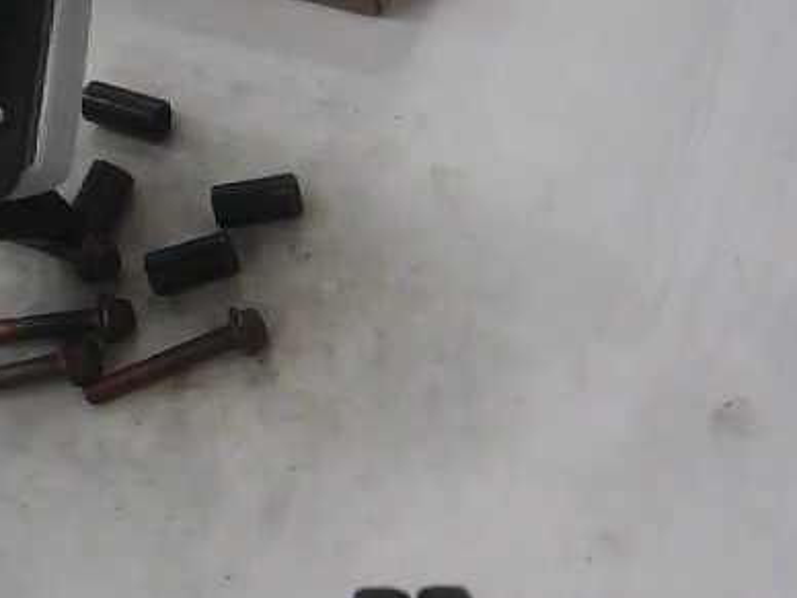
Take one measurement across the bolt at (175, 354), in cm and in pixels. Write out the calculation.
Actual size ≈ 6.9 cm
Edge pixels: (98, 380), (263, 325)
Size in the image = √((263 - 98)² + (380 - 325)²) = 174 px
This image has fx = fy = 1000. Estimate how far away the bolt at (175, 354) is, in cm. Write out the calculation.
Distance from the camera = focal length × actual size / size in the image = 1000 × 6.9 / 174 = 39.7 cm
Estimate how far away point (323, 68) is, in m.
0.433
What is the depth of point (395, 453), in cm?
37.5
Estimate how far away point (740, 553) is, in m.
0.348
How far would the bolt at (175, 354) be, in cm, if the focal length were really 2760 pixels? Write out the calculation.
Distance from the camera = focal length × actual size / size in the image = 2760 × 6.9 / 174 = 109.4 cm
